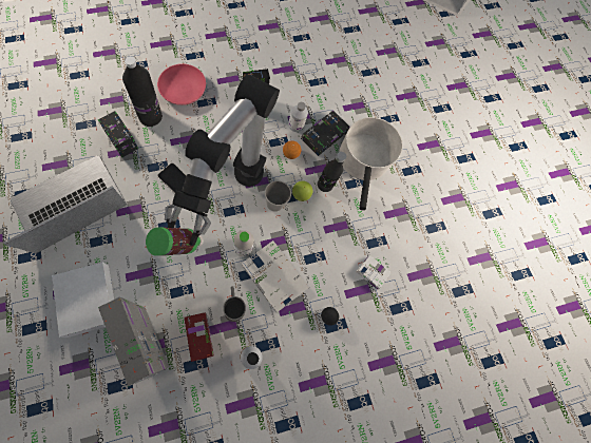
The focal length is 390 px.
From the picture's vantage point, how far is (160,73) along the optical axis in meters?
1.48

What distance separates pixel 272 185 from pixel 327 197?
0.729 ft

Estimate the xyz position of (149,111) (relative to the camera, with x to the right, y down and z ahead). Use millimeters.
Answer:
(-515, -389, 1313)

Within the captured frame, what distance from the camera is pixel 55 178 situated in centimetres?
127.8

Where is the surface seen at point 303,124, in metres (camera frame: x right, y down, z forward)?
(0.026, -0.364, 1.455)

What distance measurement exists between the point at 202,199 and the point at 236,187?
0.44 m

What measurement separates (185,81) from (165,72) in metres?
0.08

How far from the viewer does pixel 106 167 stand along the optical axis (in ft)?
4.33

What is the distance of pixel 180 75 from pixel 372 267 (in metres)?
1.01

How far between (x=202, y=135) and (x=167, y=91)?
643mm

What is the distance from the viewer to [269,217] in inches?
53.85

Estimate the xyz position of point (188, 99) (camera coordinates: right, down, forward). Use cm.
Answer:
(-41.5, -47.2, 145.3)

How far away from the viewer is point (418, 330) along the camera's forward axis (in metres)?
1.33

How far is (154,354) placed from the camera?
1.04 m

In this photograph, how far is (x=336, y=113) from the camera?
149.0 centimetres

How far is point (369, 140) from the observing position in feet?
4.97

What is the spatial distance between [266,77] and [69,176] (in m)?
0.77

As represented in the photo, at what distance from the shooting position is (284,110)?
150.6 cm
